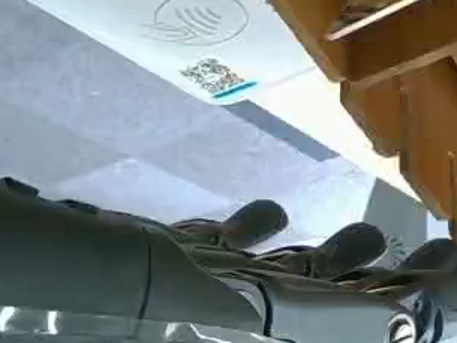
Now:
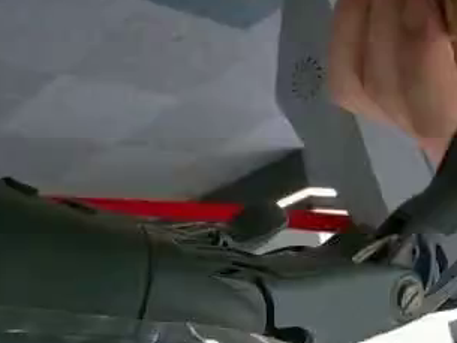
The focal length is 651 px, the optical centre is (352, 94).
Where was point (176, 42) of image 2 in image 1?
[250, 156]
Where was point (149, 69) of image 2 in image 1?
[215, 172]
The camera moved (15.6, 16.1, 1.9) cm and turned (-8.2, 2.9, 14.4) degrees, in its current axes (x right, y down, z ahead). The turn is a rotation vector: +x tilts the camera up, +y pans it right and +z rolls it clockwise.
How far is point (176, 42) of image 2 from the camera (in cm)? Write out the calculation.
In image 1: (250, 156)
Lens distortion: small
Corrected for the turn = (250, 156) rotated by (8.2, -2.9, -14.4) degrees = (224, 91)
Parallax in y = 91 - 42 = 49 px
Pixels from centre = 91 - 94 = -3 px
Depth = (focal length * move down - pixels from centre * move ahead) / parallax = (651 * 16.1 - (-3) * 1.9) / 49 = (10481.1 - (-5.7)) / 49 = 10486.8 / 49 = 214.0 cm
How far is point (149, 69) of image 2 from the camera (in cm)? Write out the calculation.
In image 1: (215, 172)
Lens distortion: small
Corrected for the turn = (215, 172) rotated by (8.2, -2.9, -14.4) degrees = (194, 115)
Parallax in y = 115 - 69 = 46 px
Pixels from centre = 115 - 94 = 21 px
Depth = (focal length * move down - pixels from centre * move ahead) / parallax = (651 * 16.1 - 21 * 1.9) / 46 = (10481.1 - 39.9) / 46 = 10441.2 / 46 = 227.0 cm
